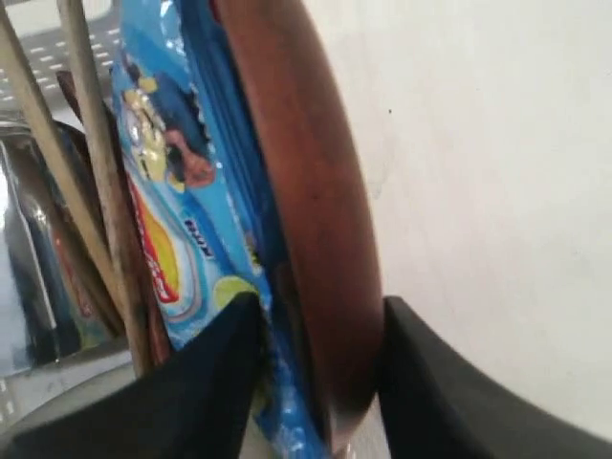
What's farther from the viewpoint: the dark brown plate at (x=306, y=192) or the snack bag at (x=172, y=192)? the snack bag
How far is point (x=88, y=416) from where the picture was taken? ~6.3cm
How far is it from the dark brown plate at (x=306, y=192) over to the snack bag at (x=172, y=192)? ~4.8cm
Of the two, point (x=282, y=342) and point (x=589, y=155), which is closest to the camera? point (x=282, y=342)
